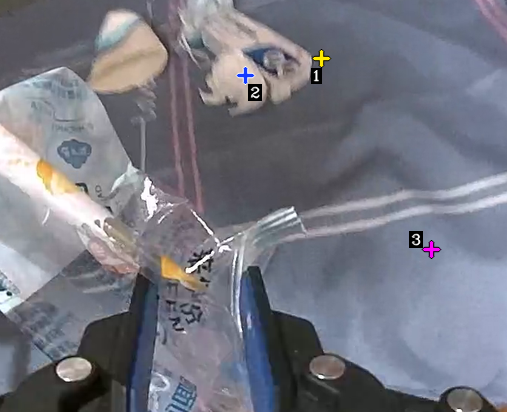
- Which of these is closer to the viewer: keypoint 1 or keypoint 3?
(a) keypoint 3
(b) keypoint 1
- (a) keypoint 3
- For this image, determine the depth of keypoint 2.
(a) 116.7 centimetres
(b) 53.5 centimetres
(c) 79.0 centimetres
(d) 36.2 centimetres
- (d) 36.2 centimetres
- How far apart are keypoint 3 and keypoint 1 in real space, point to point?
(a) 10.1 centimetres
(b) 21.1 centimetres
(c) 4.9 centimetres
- (b) 21.1 centimetres
